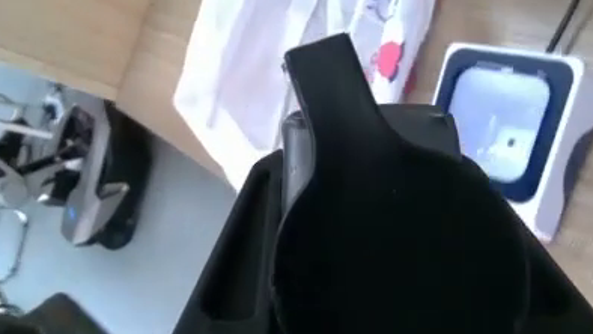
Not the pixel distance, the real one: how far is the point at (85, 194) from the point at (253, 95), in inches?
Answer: It comes to 60.7 inches.
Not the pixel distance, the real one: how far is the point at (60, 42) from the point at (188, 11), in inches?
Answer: It comes to 7.4 inches.
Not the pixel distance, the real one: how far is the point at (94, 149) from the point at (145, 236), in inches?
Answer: It comes to 15.0 inches.
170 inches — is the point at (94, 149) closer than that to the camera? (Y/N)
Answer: Y
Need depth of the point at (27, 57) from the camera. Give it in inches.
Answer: Depth: 27.6 inches.
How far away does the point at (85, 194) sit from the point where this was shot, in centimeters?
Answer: It's roughly 186.1 centimeters from the lens.
